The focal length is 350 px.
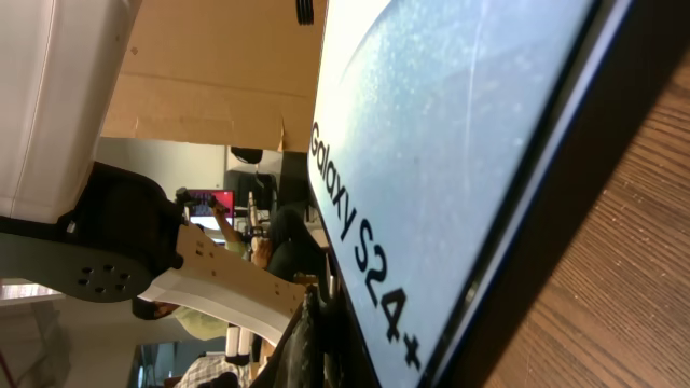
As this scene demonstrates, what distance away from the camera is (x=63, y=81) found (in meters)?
0.18

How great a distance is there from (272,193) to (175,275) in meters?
3.33

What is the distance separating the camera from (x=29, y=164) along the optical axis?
201 millimetres

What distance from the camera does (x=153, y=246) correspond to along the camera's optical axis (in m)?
0.27

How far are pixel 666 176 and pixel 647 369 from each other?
4.70 inches

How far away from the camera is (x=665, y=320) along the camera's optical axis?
0.21 metres

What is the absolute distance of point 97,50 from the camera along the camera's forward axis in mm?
179

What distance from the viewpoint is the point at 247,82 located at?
2.721ft

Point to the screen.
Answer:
[431,140]

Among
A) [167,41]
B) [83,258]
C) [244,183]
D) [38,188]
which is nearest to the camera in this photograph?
[38,188]

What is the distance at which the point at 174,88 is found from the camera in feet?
2.61

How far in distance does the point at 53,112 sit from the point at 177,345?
13.953ft

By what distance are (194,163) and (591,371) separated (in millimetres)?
3590

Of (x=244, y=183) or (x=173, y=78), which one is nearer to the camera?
(x=173, y=78)

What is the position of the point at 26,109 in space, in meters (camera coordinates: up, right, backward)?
(0.044, -0.167, -0.184)

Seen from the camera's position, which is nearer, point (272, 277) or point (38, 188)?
point (38, 188)

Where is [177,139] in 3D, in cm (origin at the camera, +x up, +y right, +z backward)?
(12.7, -39.4, -83.4)

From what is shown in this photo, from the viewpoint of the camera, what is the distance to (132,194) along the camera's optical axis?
0.28 m
